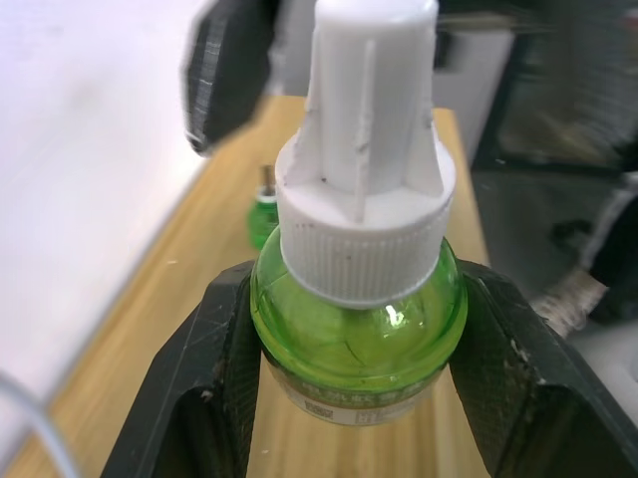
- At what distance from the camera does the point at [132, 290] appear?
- 32.3 centimeters.
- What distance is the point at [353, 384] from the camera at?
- It's 6.6 centimeters away.
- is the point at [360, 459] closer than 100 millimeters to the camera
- No
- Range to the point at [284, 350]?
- It's about 6.8 centimeters away.
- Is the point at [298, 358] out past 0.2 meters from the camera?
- No
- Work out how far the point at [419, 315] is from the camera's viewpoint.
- The depth is 6.7 centimeters.
